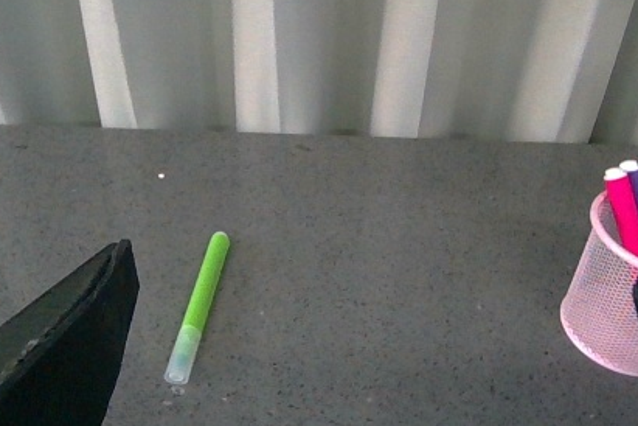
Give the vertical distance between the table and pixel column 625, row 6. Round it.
16 cm
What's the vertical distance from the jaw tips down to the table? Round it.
28 cm
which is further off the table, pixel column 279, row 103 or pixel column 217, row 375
pixel column 279, row 103
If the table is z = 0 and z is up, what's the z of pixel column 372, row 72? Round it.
7 cm
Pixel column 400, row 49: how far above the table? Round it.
11 cm
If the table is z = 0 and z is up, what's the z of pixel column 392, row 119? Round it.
2 cm
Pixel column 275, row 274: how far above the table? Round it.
0 cm
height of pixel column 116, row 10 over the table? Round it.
14 cm
